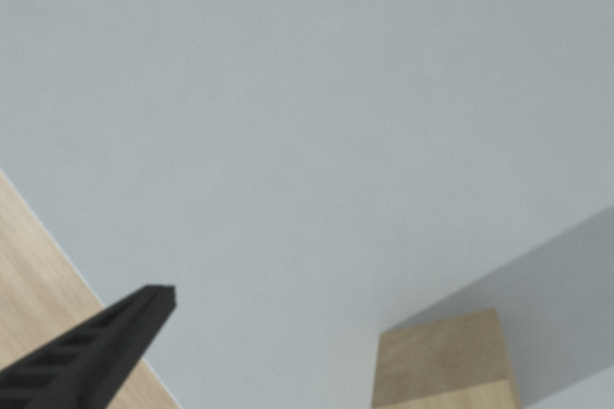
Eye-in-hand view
> Determine the lateral and vertical displacement of the end effector required to align it with pixel (571, 24) in the gripper's frame. In cm, please. Round it. Count left and down as positive.
-3, -4
> Tell me the distance from the viewpoint to the cube. In cm, please. Round it.
19
> Along the tool's pointing axis, how far past the tip is pixel (571, 24) in cm? Round it.
8
> Is the pointing axis of your fingers within 3 centimeters of the cube? Answer yes or no.
No.
